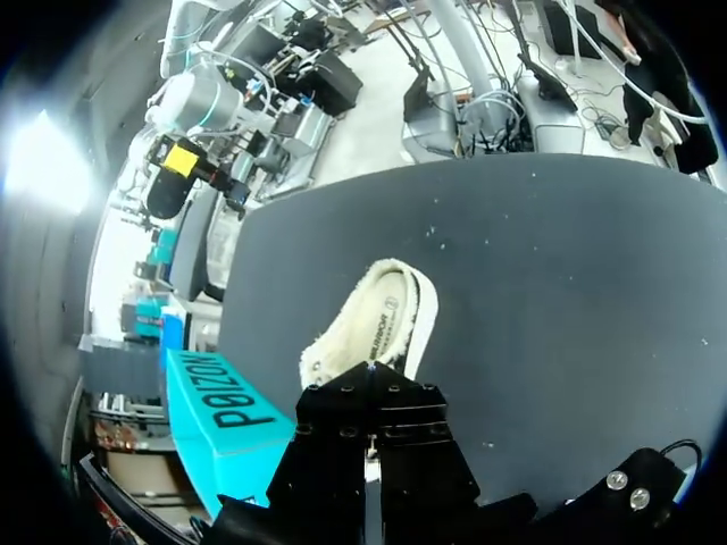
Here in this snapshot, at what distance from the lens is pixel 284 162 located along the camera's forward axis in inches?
77.17

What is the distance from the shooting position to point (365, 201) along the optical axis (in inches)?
13.29

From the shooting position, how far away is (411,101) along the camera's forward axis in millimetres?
774

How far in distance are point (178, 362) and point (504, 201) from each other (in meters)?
0.633

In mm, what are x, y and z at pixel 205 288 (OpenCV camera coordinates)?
(-834, 49, 1006)

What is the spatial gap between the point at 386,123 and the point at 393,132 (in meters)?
0.151

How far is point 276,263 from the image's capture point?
0.439 m

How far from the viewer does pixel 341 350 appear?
217 millimetres

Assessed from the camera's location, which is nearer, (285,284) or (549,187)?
(549,187)

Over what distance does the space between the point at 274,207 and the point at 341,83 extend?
6.064 feet

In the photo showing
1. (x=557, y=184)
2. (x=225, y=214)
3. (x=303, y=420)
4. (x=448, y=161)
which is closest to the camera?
(x=303, y=420)

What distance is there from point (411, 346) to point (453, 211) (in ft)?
0.511

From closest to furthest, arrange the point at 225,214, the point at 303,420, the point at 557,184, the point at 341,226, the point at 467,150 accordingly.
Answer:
the point at 303,420 → the point at 557,184 → the point at 341,226 → the point at 467,150 → the point at 225,214

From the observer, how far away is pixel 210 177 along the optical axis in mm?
256

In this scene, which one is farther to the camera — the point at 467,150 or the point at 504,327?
the point at 467,150

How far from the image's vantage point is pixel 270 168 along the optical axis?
1.962 meters

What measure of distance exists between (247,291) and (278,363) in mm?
207

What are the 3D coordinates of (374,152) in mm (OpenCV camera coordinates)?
(26, -827, 1418)

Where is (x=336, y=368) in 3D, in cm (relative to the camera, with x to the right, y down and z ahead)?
(-3.0, 8.0, 20.5)

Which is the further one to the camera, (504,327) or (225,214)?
(225,214)

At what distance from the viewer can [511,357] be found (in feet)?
0.619

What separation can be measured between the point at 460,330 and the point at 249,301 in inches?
17.18

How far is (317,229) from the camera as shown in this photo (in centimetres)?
38.7
